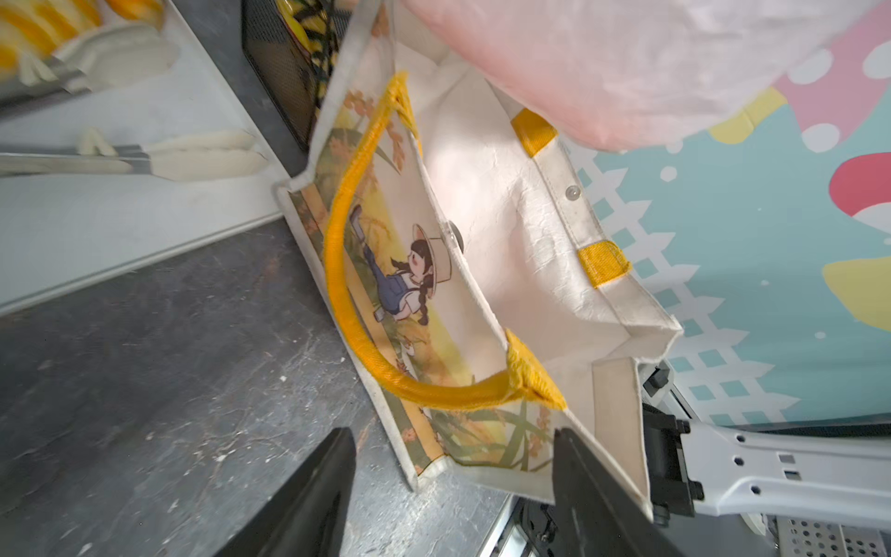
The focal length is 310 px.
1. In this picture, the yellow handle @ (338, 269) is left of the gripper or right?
left
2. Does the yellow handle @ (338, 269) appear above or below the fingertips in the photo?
Above.
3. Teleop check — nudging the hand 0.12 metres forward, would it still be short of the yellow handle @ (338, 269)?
Yes.
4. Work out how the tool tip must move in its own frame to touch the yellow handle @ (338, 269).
Left by 0.088 metres, down by 0.024 metres and forward by 0.162 metres.
